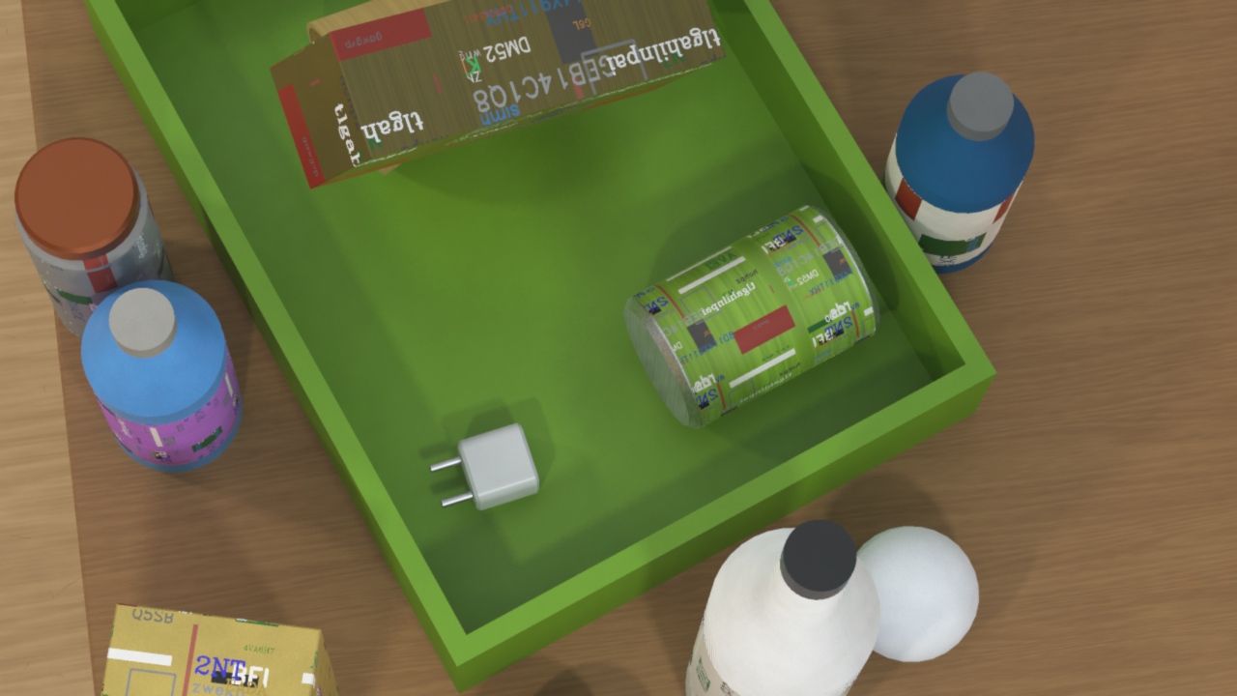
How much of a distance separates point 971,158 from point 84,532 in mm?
479

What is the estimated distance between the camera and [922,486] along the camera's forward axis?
1.592m

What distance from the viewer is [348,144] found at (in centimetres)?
145.5

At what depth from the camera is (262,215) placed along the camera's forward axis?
5.306 ft

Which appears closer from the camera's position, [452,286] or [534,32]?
[534,32]

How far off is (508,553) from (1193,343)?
370mm

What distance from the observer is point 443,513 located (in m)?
1.576

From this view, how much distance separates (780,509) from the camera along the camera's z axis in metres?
1.561

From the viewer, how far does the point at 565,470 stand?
1.585 metres

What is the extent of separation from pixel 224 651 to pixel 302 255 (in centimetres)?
29.0

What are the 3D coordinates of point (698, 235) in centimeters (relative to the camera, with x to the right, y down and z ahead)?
(4.1, -5.8, 162.3)

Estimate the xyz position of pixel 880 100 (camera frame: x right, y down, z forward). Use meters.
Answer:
(0.138, -0.131, 1.650)

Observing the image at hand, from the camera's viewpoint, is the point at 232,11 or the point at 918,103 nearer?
the point at 918,103

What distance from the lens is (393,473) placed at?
1.581 metres

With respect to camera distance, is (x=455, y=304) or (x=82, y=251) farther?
(x=455, y=304)

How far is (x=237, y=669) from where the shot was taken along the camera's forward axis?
1385 millimetres

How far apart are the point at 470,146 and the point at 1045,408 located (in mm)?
327
